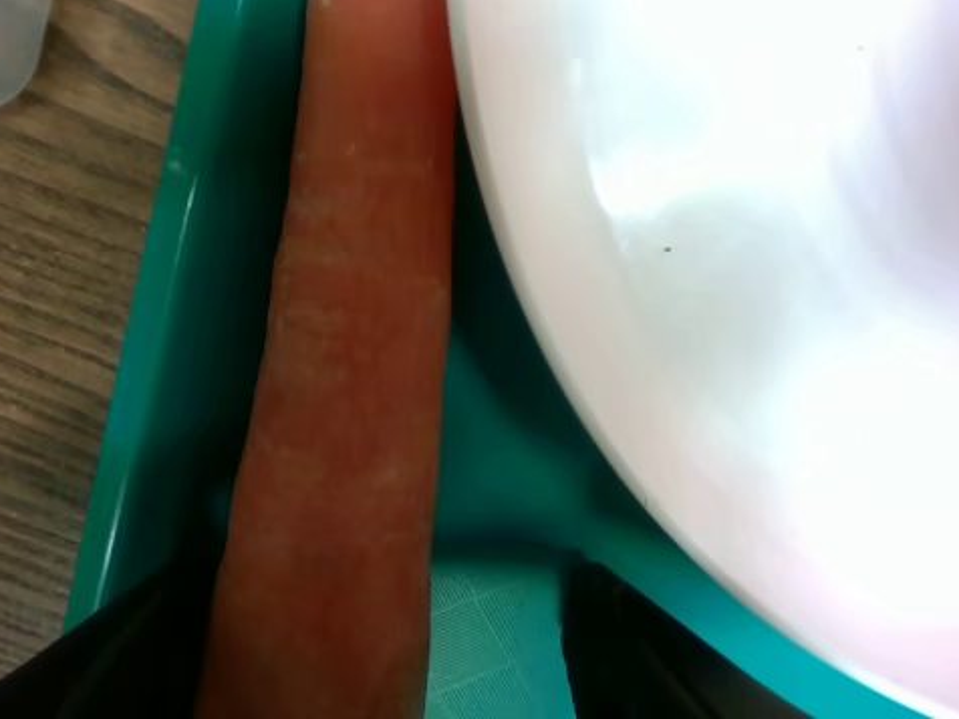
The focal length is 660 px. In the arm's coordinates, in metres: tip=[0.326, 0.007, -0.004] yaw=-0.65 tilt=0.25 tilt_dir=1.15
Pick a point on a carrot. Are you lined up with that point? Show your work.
Carrot: at (317, 631)
Where the gripper would land: (382, 589)
Offset right in the image ≈ -0.006 m
Offset up in the image ≈ 0.011 m (as if seen from straight overhead; perspective puts the point's pixel below the landing spot)
Image right, in the arm's axes = (cos(yaw), sin(yaw)) = (cos(-0.65), sin(-0.65)) = (0.796, -0.605)
Image up, in the arm's axes = (-sin(yaw), cos(yaw)) = (0.605, 0.796)
Move = offset right * image right + offset up * image up = -0.006 * (0.796, -0.605) + 0.011 * (0.605, 0.796) = (0.002, 0.012) m
New position = tip + move = (0.326, 0.007) + (0.002, 0.012) = (0.328, 0.019) m
Length of the move = sqrt(0.002^2 + 0.012^2) = 0.012 m
Lined up (within 0.02 m)? 0.012 < 0.02, so yes
